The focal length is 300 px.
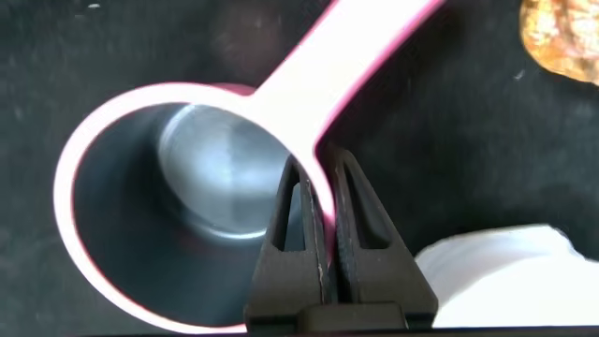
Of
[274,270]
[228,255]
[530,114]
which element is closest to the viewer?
[274,270]

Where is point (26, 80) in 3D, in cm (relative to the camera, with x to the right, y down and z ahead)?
(-11.8, -3.8, 13.2)

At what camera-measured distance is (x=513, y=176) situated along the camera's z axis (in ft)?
0.472

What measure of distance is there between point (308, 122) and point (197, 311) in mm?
70

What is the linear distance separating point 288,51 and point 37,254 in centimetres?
16.6

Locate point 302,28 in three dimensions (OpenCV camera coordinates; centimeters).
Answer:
(0.4, -5.7, 12.3)

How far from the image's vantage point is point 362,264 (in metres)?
0.062

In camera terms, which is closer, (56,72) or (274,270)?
(274,270)

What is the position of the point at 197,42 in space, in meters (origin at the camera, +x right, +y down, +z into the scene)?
(-0.040, -0.052, 0.126)

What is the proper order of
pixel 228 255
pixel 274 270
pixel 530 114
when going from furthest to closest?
pixel 530 114, pixel 228 255, pixel 274 270

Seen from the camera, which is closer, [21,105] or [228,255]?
[228,255]

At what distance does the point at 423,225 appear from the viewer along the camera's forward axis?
0.496 ft

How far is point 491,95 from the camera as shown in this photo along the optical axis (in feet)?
0.433

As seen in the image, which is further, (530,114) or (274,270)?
(530,114)

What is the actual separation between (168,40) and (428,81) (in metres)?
0.112

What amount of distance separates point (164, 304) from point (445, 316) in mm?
111

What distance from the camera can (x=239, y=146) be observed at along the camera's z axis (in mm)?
109

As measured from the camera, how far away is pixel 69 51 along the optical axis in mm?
128

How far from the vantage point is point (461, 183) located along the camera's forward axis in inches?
5.69

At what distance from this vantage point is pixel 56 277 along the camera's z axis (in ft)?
0.532

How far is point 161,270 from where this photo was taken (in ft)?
0.329

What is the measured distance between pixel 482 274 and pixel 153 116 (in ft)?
0.461

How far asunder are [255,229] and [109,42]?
100mm
